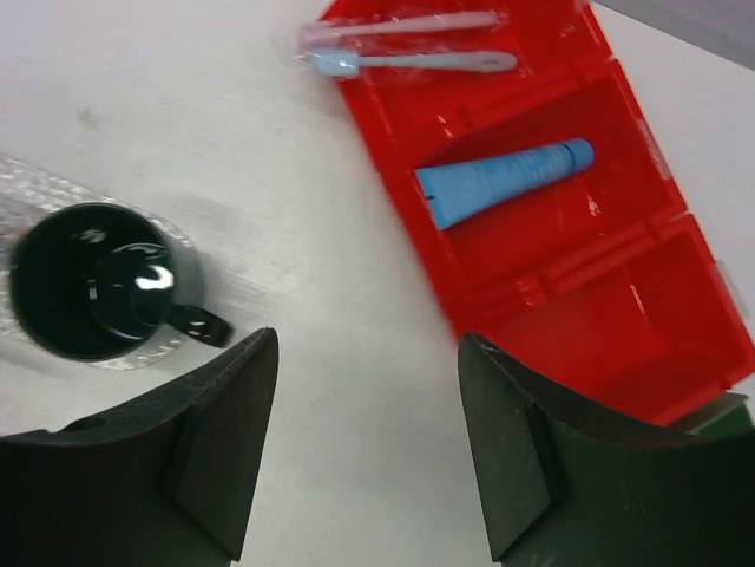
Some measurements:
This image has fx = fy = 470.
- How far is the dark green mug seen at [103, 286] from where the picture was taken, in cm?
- 32.4 cm
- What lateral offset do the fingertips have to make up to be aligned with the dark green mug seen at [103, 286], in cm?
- 18.8 cm to the left
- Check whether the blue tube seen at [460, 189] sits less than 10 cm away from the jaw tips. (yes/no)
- no
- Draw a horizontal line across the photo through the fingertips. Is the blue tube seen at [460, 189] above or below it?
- above
